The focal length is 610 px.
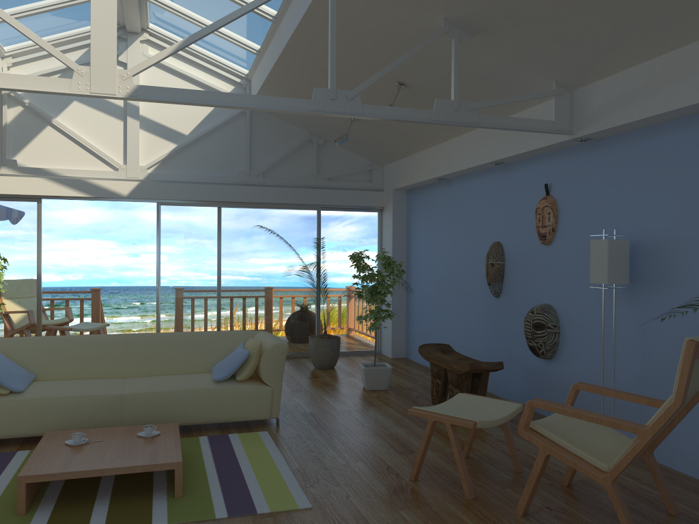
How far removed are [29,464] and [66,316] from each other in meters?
6.26

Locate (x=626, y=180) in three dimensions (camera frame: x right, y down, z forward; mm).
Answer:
(1920, -566, 4199)

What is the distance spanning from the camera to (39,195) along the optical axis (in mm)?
6951

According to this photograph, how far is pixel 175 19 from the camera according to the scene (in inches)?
265

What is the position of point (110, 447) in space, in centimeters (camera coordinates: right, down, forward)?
(-137, 107, 348)

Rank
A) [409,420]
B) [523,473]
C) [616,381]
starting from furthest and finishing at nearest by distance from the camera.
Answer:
[409,420] → [616,381] → [523,473]

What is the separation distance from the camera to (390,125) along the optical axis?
6.55m

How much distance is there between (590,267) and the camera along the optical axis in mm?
4551

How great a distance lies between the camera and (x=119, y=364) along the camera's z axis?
4907 millimetres

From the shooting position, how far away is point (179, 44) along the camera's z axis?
3.61 meters

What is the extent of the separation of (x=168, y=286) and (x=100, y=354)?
8.44ft

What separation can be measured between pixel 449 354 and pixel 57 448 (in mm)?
3316

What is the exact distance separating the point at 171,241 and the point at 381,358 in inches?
119

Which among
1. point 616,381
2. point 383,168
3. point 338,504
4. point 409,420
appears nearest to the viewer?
point 338,504

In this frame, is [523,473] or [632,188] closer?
[523,473]

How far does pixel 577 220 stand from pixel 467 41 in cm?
161

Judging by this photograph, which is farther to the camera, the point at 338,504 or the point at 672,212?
the point at 672,212

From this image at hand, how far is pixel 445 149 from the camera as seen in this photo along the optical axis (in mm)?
6427

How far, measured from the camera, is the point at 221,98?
3687mm

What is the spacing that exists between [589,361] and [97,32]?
13.1 feet

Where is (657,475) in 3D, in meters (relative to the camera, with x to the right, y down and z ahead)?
(1.61, 1.12, 3.17)

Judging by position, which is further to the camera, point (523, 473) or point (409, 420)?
point (409, 420)

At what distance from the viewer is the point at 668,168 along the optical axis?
3.85 metres
